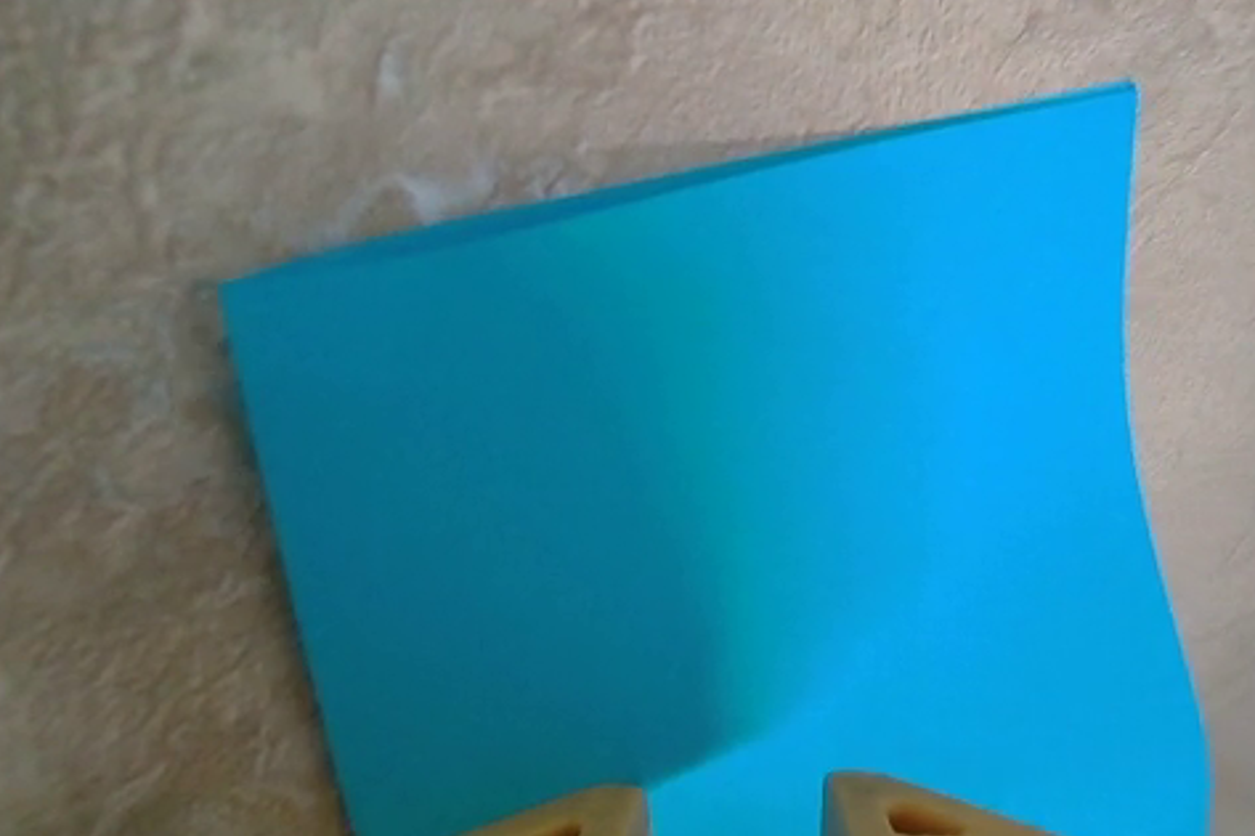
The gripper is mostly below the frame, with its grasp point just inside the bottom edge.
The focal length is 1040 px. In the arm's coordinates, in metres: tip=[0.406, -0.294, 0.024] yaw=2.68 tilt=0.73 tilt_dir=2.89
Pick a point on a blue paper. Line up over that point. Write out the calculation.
Blue paper: at (712, 487)
Where the gripper would land: (683, 788)
Error right in the picture ≈ 0.002 m
Error up in the picture ≈ 0.031 m
Picture right, in the arm's axes = (cos(yaw), sin(yaw)) = (cos(2.68), sin(2.68)) = (-0.895, 0.445)
Picture up, in the arm's axes = (-sin(yaw), cos(yaw)) = (-0.445, -0.895)
Move = error right × picture right + error up × picture up = 0.002 × (-0.895, 0.445) + 0.031 × (-0.445, -0.895) = (-0.016, -0.027) m
Target = tip + move = (0.406, -0.294) + (-0.016, -0.027) = (0.390, -0.321) m
Distance to move = √((-0.016)² + (-0.027)²) = 0.031 m
Lined up before the move (within 0.02 m)? 0.031 ≥ 0.02, so no
